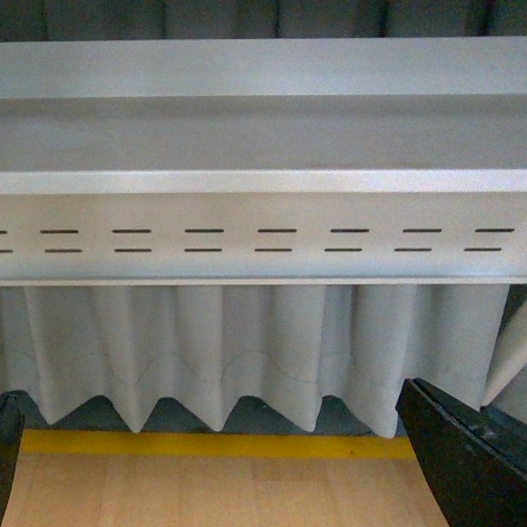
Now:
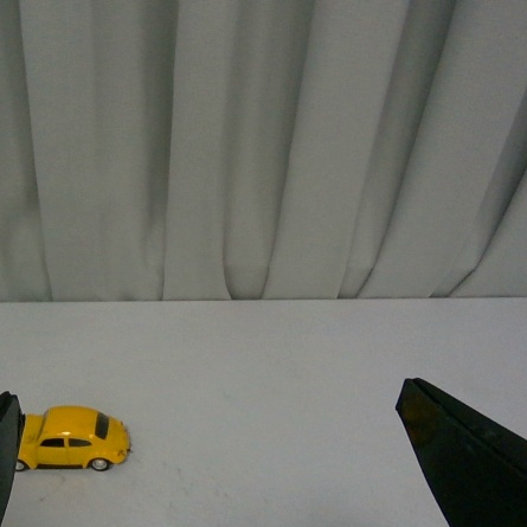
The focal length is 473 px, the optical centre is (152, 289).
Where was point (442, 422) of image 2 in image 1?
on the gripper
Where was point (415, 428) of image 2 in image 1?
on the gripper
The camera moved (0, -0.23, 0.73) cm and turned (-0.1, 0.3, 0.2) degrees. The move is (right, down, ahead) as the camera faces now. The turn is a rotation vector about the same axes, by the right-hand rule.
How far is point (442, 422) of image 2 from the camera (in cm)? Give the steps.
Match in image 1: it moves with the camera, so can't triangulate
Depth by eye ≈ 8.6 cm
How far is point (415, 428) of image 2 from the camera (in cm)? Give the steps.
Match in image 1: it moves with the camera, so can't triangulate
Depth by eye ≈ 9.5 cm
